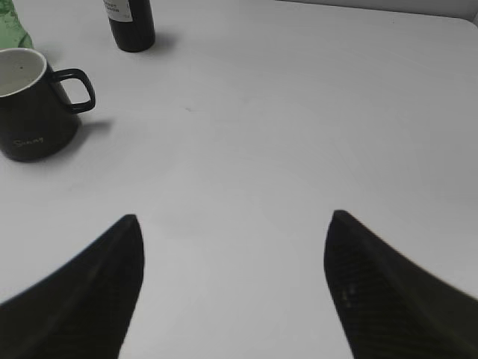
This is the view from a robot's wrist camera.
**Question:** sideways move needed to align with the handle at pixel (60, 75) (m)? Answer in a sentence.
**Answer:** I'd say 0.175m left.

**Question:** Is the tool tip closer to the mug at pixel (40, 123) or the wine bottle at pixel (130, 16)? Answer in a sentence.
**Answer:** The mug is closer.

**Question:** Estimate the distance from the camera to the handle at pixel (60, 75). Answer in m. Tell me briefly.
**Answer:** 0.378m, roughly.

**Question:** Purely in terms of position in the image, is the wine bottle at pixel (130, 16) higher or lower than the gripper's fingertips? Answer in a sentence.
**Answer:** In the image, the wine bottle at pixel (130, 16) appears higher than the gripper's fingertips.

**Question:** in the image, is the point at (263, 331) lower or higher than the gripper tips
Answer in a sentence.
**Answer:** The point at (263, 331) is lower in the image.

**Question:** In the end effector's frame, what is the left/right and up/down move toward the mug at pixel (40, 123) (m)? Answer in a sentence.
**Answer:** It's 0.191m left and 0.040m down in the gripper's frame.

